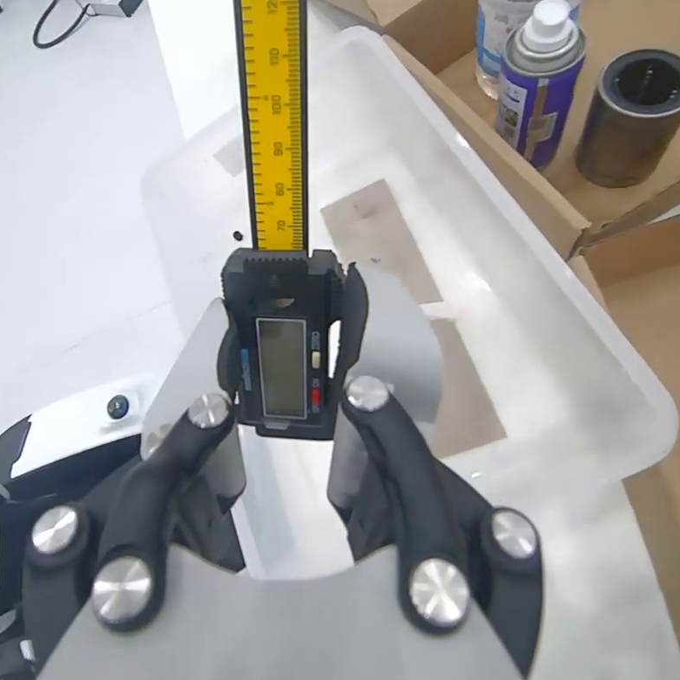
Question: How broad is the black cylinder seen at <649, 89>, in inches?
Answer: 1.9 in

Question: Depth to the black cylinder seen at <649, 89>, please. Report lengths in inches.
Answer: 9.3 in

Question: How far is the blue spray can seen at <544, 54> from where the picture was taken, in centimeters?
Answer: 21.4 cm

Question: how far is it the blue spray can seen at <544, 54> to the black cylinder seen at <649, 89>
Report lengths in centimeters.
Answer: 8.2 cm

